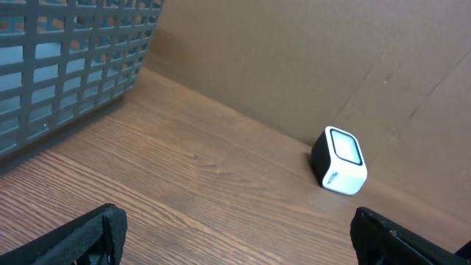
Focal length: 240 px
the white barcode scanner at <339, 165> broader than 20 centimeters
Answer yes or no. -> No
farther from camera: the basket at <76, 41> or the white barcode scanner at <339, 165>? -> The white barcode scanner
